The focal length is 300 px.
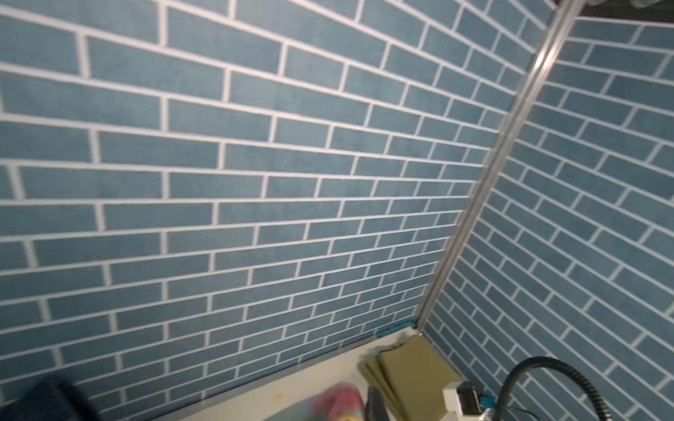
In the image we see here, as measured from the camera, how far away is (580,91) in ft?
1.890

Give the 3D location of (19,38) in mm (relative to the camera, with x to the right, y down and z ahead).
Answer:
(-265, -135, 282)

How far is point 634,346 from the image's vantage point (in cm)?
51.4

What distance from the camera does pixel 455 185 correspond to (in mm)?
751

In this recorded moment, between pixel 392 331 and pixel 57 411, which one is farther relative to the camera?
pixel 392 331

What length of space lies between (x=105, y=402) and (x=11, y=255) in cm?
30.0

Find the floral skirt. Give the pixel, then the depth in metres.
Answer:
(345, 402), 0.083 metres

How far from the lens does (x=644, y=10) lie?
1.633 feet

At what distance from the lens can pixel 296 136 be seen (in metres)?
0.453

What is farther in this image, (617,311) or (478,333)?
(478,333)

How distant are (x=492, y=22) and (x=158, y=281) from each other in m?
0.688

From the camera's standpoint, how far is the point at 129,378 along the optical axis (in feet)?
1.684

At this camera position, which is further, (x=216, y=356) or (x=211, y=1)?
(x=216, y=356)

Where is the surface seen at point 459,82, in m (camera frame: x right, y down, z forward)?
(0.241, -0.232, 0.572)

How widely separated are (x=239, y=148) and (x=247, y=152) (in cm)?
1.2

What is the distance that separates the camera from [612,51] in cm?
53.4

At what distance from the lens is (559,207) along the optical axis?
0.613m

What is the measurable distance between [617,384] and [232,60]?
0.860 metres
